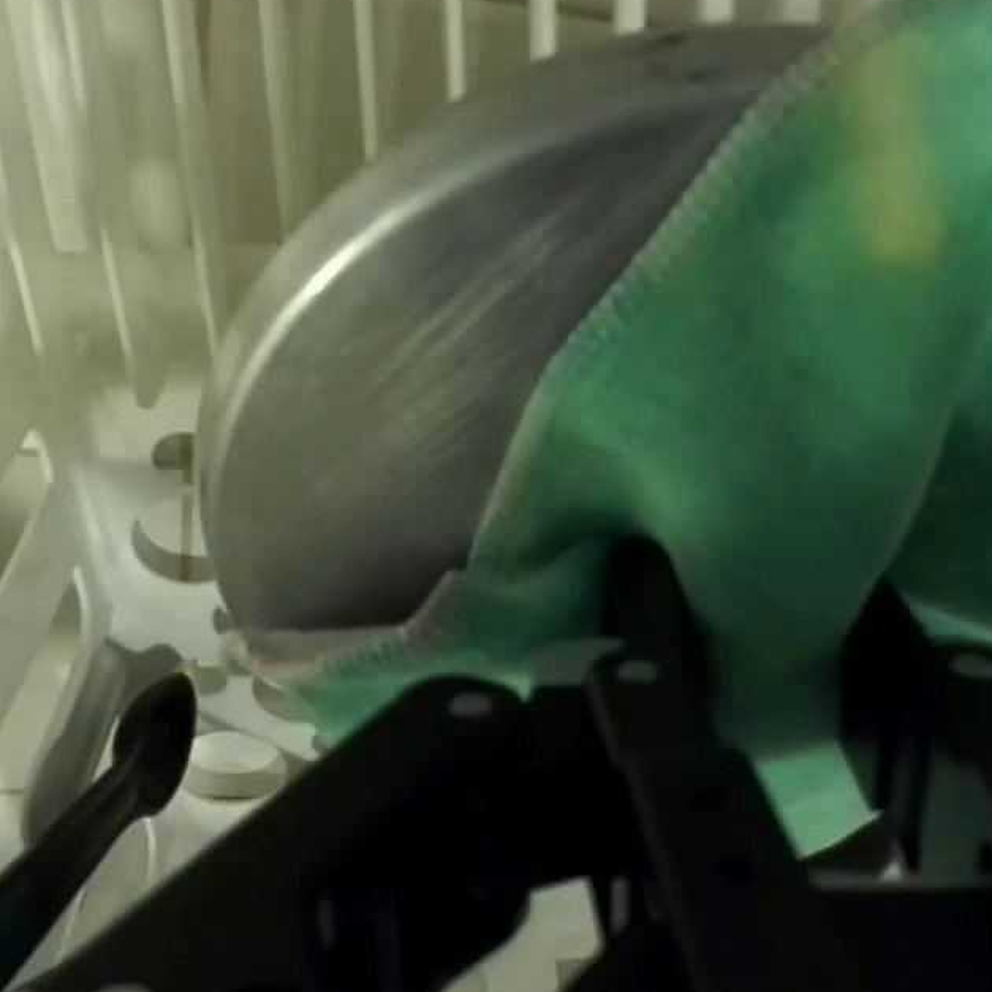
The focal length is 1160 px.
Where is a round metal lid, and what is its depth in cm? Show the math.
Location: (405, 391)
Edge pixels: (229, 611), (617, 39)
Size in the image = √((617 − 229)² + (611 − 39)²) = 691 px
True size ≈ 10.2 cm
Depth = focal length × true size ÷ size in the image = 1160 × 10.2 ÷ 691 = 17.1 cm
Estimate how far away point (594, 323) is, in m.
0.137
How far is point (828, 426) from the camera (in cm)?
13.6
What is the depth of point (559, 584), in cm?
15.4
